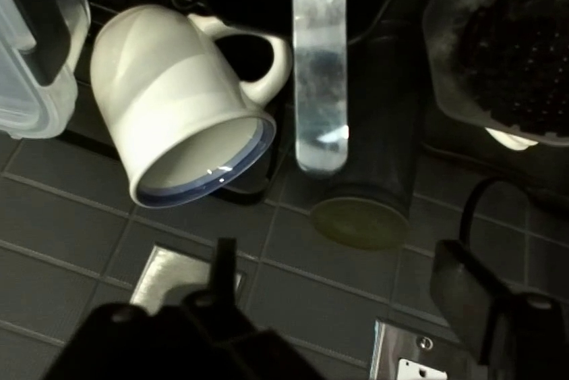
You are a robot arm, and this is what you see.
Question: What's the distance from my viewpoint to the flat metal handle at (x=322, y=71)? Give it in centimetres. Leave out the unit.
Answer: 15.6

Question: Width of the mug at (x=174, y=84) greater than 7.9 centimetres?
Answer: Yes.

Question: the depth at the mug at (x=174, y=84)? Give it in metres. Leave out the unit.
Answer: 0.253

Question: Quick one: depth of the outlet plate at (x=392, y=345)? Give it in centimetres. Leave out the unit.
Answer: 34.2

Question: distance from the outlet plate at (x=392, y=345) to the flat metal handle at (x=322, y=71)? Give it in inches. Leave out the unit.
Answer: 9.6

